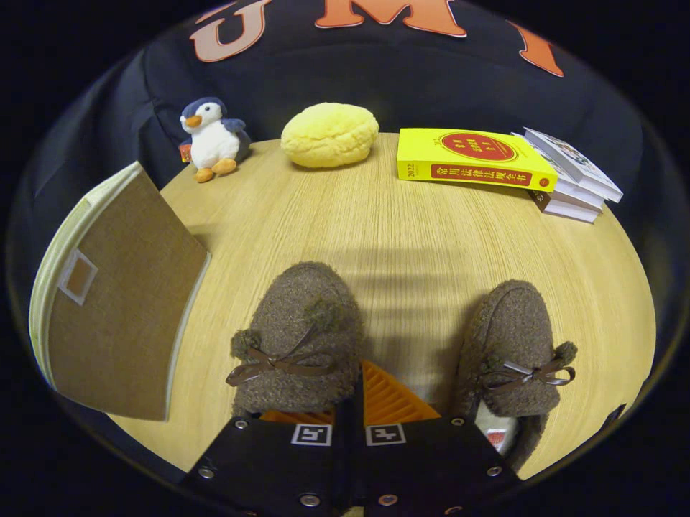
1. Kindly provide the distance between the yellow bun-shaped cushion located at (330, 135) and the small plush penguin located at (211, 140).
about 10.8 inches
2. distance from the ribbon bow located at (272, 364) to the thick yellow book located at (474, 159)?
about 14.8 inches
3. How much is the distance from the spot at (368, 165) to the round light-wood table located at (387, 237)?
about 7.7 inches
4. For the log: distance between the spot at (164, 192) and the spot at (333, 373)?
about 25.3 inches
